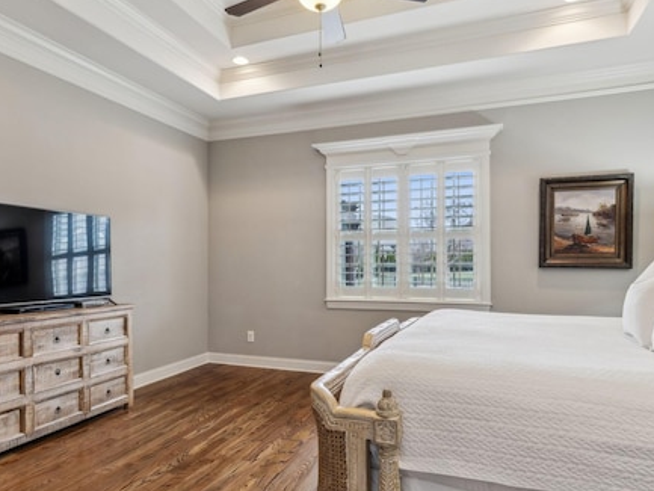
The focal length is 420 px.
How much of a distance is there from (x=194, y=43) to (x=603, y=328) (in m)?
3.72

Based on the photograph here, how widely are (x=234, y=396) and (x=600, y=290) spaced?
10.9 feet

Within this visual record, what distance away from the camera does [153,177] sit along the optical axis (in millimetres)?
4267

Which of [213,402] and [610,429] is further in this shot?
[213,402]

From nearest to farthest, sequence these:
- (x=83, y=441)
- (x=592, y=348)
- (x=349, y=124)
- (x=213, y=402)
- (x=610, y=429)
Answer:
1. (x=610, y=429)
2. (x=592, y=348)
3. (x=83, y=441)
4. (x=213, y=402)
5. (x=349, y=124)

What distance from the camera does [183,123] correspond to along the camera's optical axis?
466 centimetres

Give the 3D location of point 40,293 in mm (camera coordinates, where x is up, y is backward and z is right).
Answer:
(-343, -2945, -1995)

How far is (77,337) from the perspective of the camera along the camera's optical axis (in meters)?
3.02

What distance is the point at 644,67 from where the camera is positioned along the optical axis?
3491 mm

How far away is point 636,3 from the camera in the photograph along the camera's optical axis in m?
2.89

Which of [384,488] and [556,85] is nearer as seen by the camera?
[384,488]

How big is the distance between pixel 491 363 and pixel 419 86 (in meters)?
3.22

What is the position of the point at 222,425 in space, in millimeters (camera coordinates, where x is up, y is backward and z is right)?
(-1315, -3015, -758)

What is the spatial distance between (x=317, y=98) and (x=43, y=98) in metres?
2.33

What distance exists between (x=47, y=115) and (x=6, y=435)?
230 centimetres

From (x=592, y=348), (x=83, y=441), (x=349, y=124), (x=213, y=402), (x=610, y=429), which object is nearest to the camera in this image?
(x=610, y=429)

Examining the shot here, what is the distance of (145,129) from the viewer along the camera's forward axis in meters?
4.20

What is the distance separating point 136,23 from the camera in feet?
10.8

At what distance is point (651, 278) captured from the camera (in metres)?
2.02

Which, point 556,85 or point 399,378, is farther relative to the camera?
point 556,85

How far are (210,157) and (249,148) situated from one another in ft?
1.77

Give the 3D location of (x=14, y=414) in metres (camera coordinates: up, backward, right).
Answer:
(-1.05, -2.58, -1.93)

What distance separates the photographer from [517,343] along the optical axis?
1.78m
